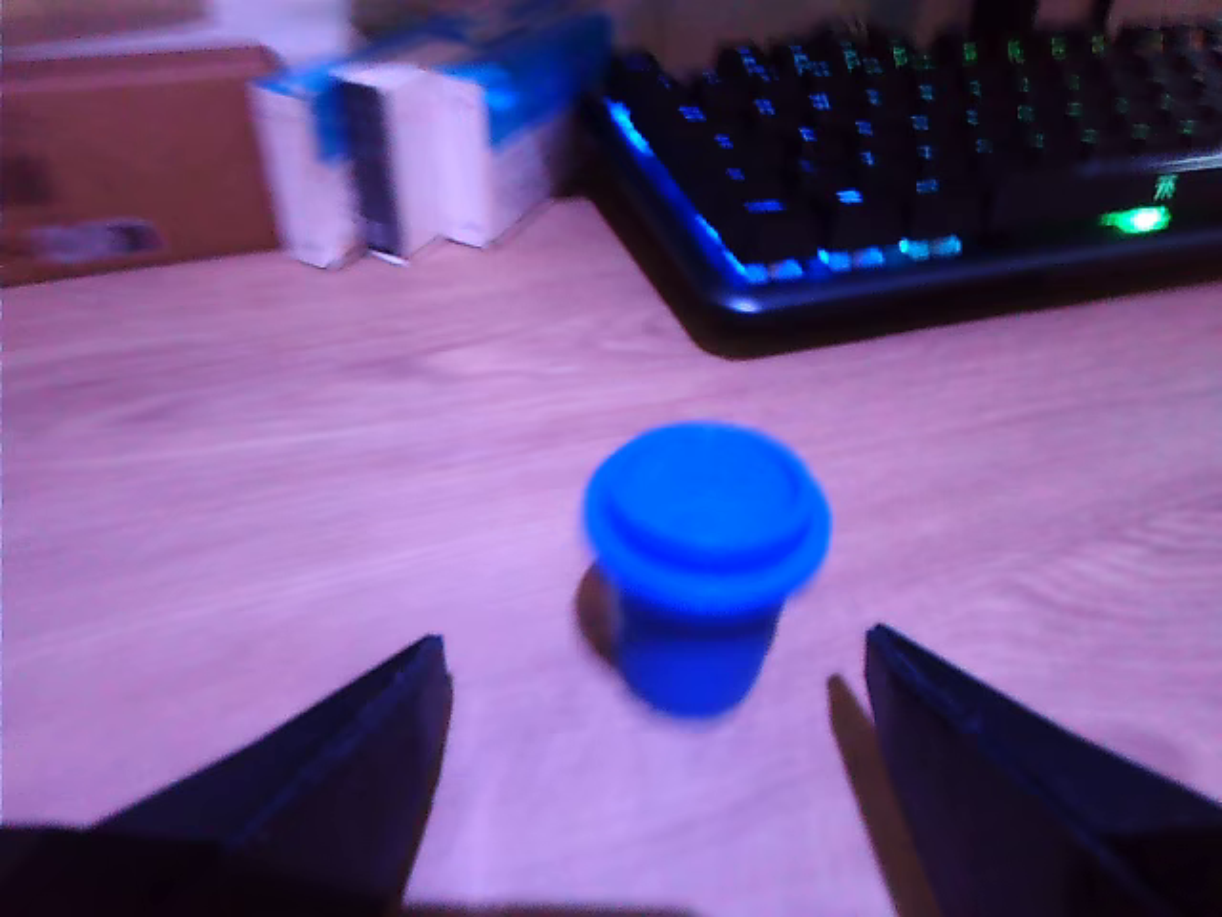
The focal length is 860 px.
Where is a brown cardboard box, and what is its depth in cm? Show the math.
Location: (128, 153)
Edges: (132, 55), (145, 263)
Apparent size = sqrt((145 - 132)^2 + (263 - 55)^2) = 208 px
True size ≈ 5.6 cm
Depth = focal length * true size / apparent size = 860 * 5.6 / 208 = 23.2 cm
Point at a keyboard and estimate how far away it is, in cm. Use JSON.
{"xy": [842, 170], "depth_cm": 23.3}
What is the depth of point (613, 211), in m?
0.301
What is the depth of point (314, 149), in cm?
23.9
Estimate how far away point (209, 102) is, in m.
0.235
